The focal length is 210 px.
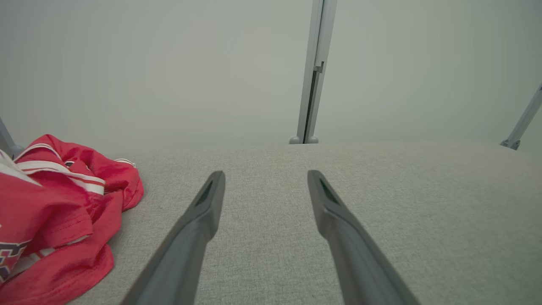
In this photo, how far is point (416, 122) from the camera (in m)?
0.841

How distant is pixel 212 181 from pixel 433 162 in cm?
45.8

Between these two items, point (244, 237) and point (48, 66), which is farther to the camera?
point (48, 66)

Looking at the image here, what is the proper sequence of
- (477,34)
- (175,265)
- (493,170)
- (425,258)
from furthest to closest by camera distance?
1. (477,34)
2. (493,170)
3. (425,258)
4. (175,265)

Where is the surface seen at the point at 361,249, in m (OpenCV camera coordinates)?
(0.028, 0.027, 0.064)

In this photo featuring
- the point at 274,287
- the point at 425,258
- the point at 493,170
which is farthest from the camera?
the point at 493,170

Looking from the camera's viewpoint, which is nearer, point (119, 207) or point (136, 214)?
point (119, 207)

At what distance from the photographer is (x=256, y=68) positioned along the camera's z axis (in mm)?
654

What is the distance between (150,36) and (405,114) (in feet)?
3.017

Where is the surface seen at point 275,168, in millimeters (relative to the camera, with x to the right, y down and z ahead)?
(5, 12, 351)

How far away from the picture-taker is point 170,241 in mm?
68

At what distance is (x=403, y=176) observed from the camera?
1.122ft

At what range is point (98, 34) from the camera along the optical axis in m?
0.541

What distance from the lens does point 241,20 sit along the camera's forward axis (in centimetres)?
58.2

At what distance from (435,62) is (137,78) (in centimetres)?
100.1

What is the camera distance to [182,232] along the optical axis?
71 millimetres

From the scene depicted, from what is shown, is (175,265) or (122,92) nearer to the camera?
(175,265)

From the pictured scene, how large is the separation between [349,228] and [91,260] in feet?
0.730

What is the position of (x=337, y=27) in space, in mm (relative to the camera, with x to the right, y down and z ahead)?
(200, -411, 627)

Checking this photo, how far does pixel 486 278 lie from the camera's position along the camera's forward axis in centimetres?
19.6

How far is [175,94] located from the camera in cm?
65.4

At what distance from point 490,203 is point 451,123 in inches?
30.07

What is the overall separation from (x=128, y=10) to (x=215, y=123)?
1.241ft
